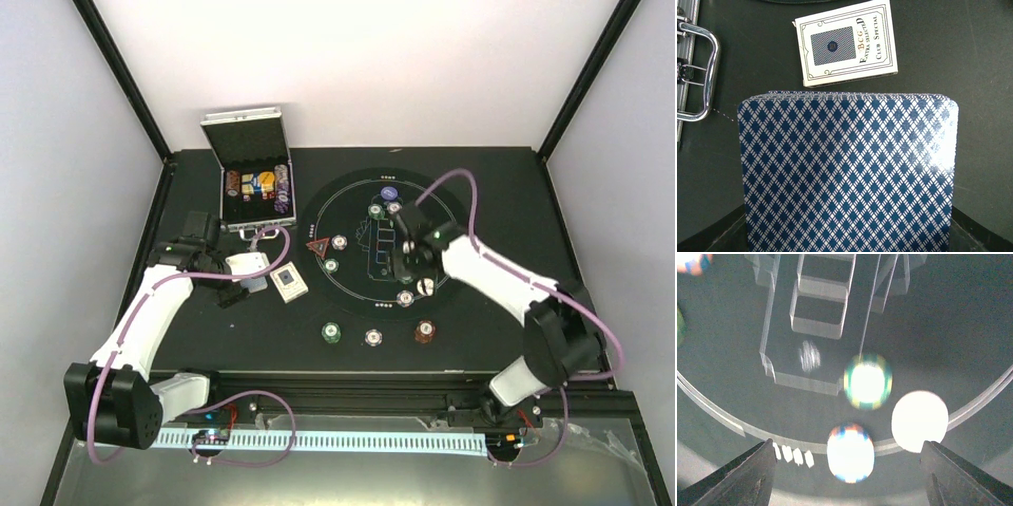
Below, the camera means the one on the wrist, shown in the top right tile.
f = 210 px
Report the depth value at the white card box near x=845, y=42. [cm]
18.7
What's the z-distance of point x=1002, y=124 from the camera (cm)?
18.5
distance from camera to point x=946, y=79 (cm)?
19.0
